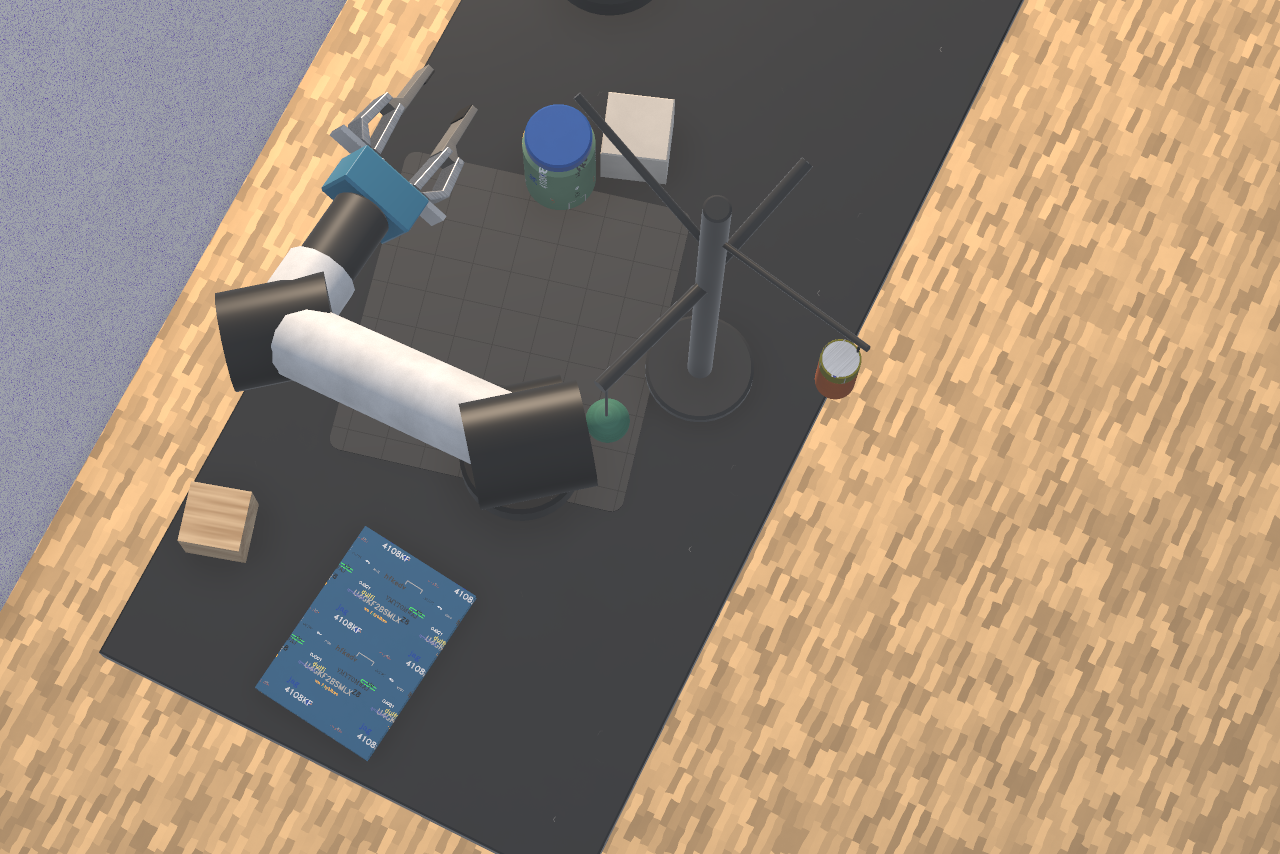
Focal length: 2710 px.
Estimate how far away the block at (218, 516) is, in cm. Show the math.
Actual size: about 6.6 cm
Edge pixels: (210, 556), (225, 487)
Size in pixels = sqrt((225 - 210)^2 + (556 - 487)^2) = 71 px
Depth = focal length * actual size / size in pixels = 2710 * 6.6 / 71 = 251.9 cm
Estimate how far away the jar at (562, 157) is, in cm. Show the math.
Actual size: about 6.8 cm
Edge pixels: (523, 157), (595, 157)
Size in pixels = 595 - 523 = 72 px
Depth = focal length * actual size / size in pixels = 2710 * 6.8 / 72 = 255.9 cm
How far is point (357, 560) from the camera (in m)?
2.530
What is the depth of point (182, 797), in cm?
334.8
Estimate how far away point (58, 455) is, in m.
3.342
